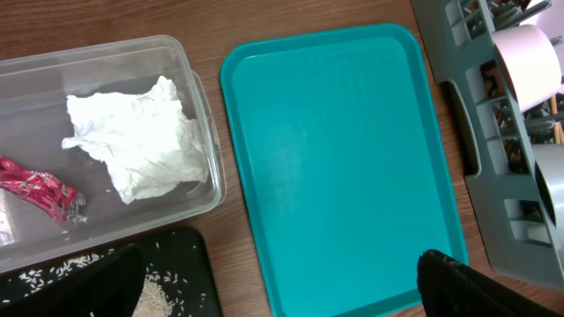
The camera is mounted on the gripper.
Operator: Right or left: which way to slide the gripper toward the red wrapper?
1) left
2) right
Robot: 1
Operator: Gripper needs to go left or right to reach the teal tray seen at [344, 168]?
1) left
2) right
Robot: 2
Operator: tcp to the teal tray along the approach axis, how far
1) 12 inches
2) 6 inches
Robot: 1
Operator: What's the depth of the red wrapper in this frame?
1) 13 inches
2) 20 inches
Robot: 1
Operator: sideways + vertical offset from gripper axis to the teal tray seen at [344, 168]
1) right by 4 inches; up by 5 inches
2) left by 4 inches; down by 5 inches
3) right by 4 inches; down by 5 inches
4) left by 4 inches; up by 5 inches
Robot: 3
